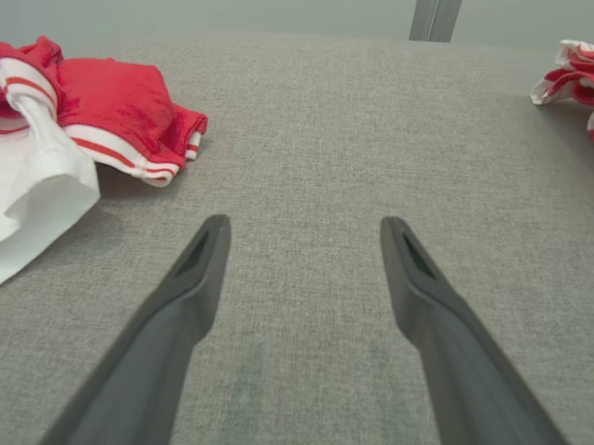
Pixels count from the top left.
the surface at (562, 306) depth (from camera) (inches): 6
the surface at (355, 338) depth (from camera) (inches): 6
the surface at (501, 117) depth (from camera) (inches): 10
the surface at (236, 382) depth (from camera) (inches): 5
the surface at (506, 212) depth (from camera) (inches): 7
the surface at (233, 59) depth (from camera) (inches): 12
